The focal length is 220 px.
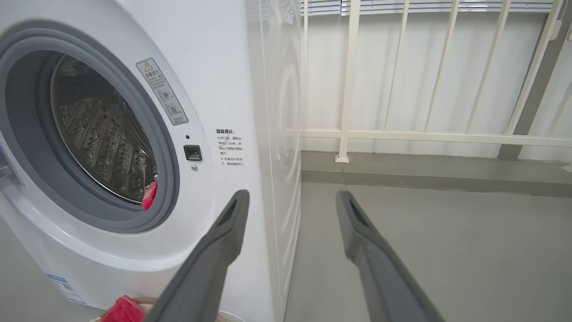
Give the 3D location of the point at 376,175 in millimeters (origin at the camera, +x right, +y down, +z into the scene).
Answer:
(478, -16, 1137)

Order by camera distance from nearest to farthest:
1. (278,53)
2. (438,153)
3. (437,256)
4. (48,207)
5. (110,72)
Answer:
(110,72)
(278,53)
(48,207)
(437,256)
(438,153)

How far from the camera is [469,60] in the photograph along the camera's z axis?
101.2 centimetres

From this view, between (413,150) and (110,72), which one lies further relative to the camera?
(413,150)

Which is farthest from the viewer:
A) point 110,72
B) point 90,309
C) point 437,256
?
point 437,256

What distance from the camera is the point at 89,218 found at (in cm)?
42.1

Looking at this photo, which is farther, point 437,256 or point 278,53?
point 437,256

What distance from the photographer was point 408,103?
1.177m

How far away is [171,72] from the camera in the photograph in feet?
0.841

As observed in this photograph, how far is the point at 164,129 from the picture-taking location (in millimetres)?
300

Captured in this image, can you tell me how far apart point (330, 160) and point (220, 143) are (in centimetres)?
109.9

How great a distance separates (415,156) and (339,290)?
102.5cm

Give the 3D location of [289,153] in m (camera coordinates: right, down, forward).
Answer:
(0.012, -0.059, 0.496)

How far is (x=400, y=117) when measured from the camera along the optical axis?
3.988ft

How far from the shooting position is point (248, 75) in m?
0.229

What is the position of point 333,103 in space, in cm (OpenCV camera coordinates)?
(27.7, -43.0, 123.9)

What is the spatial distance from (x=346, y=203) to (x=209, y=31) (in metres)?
0.223

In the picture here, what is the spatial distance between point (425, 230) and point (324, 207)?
40.8cm

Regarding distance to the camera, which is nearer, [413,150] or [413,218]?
[413,218]

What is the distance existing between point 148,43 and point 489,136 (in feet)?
4.807

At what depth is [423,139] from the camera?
1142mm

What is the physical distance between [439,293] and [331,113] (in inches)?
38.59

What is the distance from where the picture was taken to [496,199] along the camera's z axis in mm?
987
